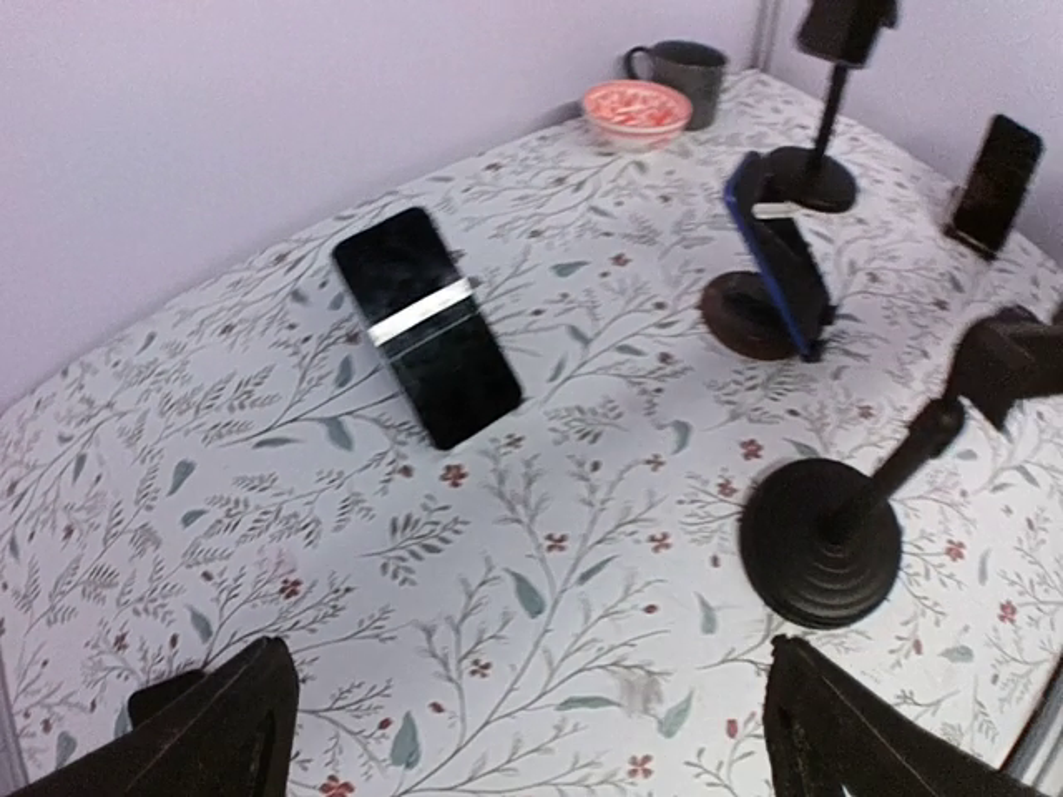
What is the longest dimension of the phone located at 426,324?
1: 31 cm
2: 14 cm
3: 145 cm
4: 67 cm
2: 14 cm
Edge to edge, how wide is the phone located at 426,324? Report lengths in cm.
7 cm
